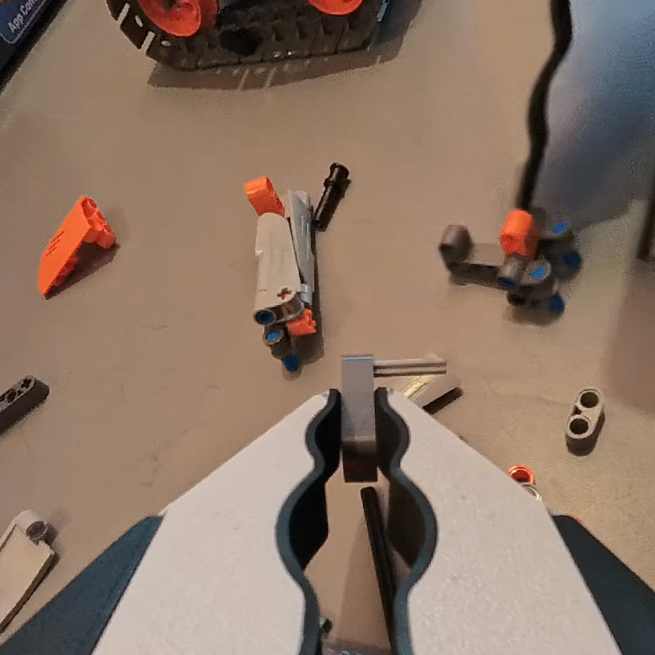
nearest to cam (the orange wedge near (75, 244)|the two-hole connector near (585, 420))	the two-hole connector
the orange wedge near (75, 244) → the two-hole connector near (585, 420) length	0.208 metres
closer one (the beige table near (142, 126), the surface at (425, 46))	the surface at (425, 46)
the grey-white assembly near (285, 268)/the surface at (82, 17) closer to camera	the grey-white assembly near (285, 268)
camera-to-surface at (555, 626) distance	0.068 metres
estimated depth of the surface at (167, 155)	0.299 metres
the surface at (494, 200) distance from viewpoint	0.218 metres
